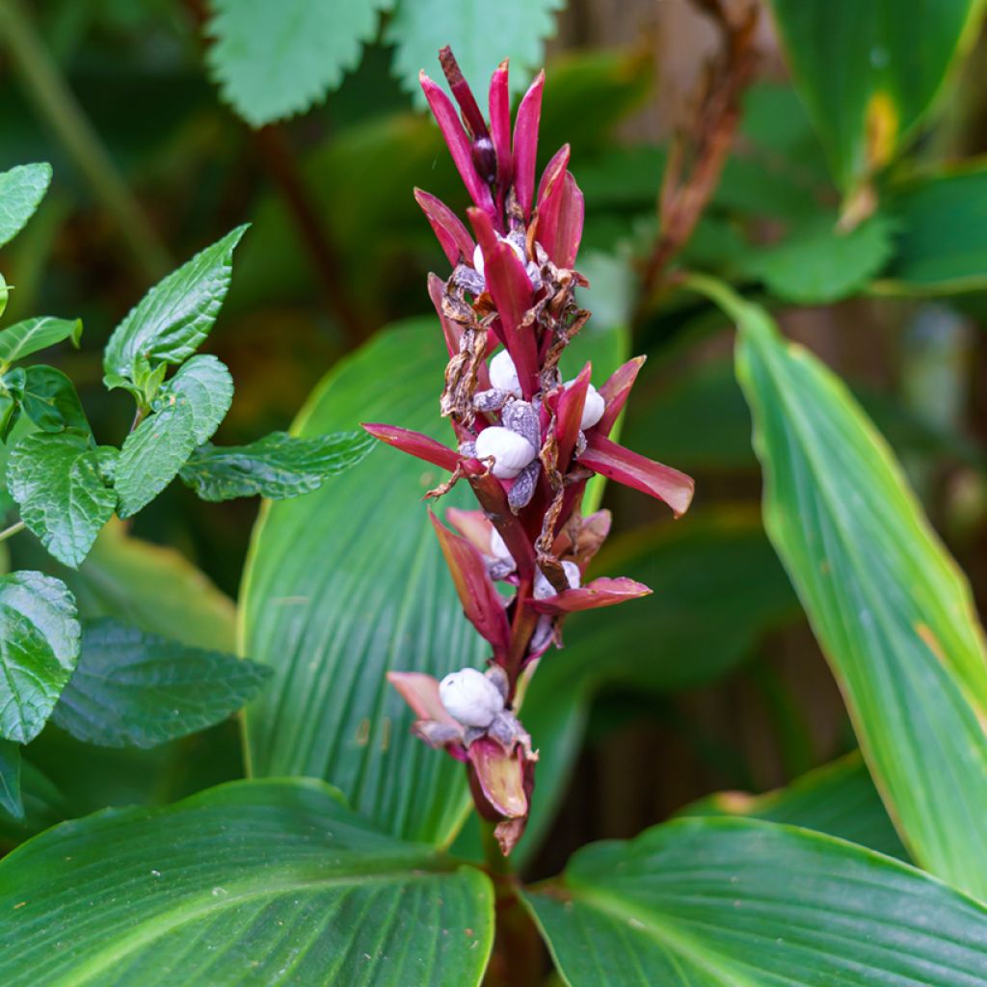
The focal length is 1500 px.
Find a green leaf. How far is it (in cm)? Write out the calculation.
Pixel: (362, 603)
Endpoints: (355, 805), (374, 338)
Size in the image = sqrt((374 - 355)^2 + (805 - 338)^2) = 467 px
Physical size: about 9.8 cm
Distance = focal length * physical size / size in the image = 1500 * 9.8 / 467 = 31.5 cm
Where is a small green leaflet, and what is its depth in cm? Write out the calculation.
Pixel: (149, 687)
Endpoints: (63, 693), (270, 675)
Size in the image = sqrt((270 - 63)^2 + (693 - 675)^2) = 208 px
Physical size: about 3.7 cm
Distance = focal length * physical size / size in the image = 1500 * 3.7 / 208 = 26.7 cm
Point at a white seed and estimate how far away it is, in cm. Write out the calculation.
Pixel: (470, 698)
Endpoints: (442, 680), (497, 713)
Size in the image = sqrt((497 - 442)^2 + (713 - 680)^2) = 64 px
Physical size: about 1.1 cm
Distance = focal length * physical size / size in the image = 1500 * 1.1 / 64 = 25.8 cm
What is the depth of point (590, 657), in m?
0.428
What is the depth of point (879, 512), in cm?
34.4
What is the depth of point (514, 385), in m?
0.233
